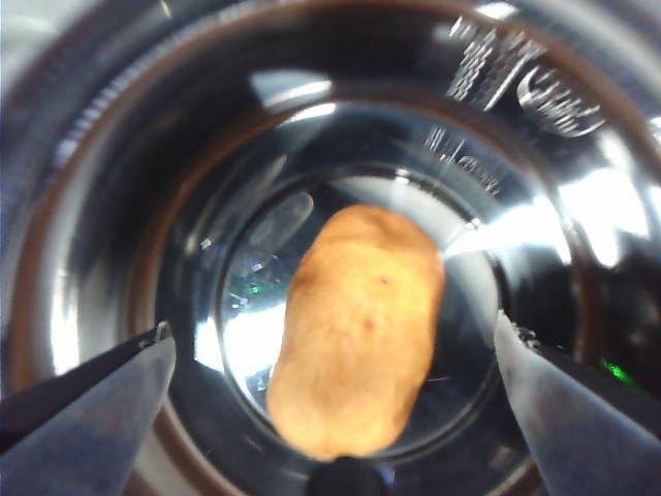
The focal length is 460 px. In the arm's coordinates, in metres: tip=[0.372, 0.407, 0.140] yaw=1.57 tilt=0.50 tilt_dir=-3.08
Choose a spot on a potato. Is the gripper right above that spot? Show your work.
Potato: at (366, 291)
Where the gripper would land: (339, 333)
Offset right in the picture ≈ 0.009 m
Offset up in the picture ≈ 0.014 m
Picture right, in the arm's axes = (cos(yaw), sin(yaw)) = (cos(1.57), sin(1.57)) = (0.001, 1.000)
Picture up, in the arm's axes = (-sin(yaw), cos(yaw)) = (-1.000, 0.001)
Move = offset right * picture right + offset up * picture up = 0.009 * (0.001, 1.000) + 0.014 * (-1.000, 0.001) = (-0.014, 0.009) m
Goal = tip + move = (0.372, 0.407) + (-0.014, 0.009) = (0.358, 0.416) m
Length of the move = sqrt((-0.014)^2 + 0.009^2) = 0.017 m
Lined up (within 0.02 m)? 0.017 < 0.02, so yes
